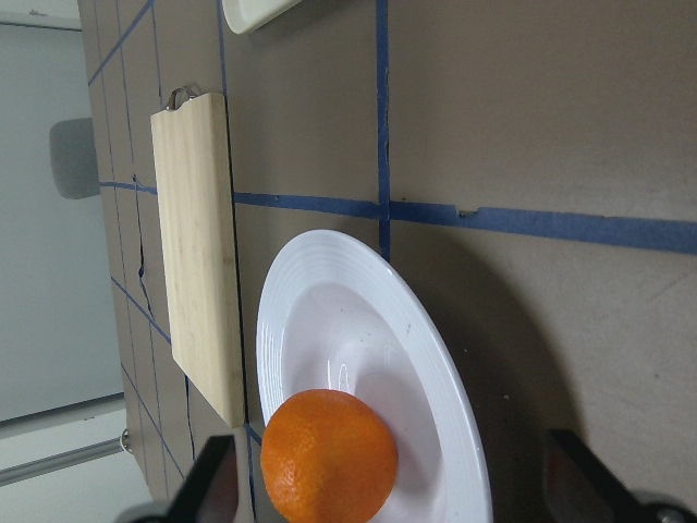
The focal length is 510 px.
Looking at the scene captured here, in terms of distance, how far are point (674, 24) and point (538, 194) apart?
68 millimetres

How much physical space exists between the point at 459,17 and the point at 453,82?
0.03m

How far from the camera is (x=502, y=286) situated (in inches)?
8.38

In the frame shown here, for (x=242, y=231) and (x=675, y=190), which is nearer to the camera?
(x=675, y=190)

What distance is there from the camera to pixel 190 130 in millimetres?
510

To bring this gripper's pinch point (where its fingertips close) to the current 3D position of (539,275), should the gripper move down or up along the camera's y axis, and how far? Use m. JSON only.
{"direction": "up", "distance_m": 0.052}

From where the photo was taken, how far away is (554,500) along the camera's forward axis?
0.457ft

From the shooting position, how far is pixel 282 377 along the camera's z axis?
1.163 feet

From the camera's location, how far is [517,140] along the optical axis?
198 mm

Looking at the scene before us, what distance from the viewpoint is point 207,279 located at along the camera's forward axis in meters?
0.52

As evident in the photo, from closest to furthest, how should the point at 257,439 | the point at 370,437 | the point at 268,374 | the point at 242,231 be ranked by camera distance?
1. the point at 370,437
2. the point at 268,374
3. the point at 242,231
4. the point at 257,439

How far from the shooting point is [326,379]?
0.34 metres

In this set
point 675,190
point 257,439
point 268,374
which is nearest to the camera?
point 675,190

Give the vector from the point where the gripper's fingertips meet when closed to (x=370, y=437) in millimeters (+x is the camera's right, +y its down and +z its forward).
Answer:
(-1, 35, 108)

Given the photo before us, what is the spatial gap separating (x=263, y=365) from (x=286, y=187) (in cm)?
13.1

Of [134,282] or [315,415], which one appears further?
[134,282]

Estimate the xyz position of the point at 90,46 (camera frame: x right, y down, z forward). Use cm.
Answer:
(-56.0, -46.4, 108.7)

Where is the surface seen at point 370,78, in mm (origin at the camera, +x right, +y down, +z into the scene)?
(11, -98, 273)

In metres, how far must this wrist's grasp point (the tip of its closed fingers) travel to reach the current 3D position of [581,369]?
0.08

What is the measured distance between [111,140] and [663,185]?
105.7 cm

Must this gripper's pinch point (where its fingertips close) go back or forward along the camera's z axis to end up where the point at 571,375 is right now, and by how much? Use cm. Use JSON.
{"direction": "forward", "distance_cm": 3.0}

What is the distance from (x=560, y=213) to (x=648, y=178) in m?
0.03

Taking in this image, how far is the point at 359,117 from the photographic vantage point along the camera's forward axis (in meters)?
0.28

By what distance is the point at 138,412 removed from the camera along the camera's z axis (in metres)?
1.15

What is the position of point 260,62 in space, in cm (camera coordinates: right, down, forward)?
(-6.8, -15.1, 38.6)

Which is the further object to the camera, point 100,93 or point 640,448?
point 100,93

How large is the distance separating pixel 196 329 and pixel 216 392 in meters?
0.08
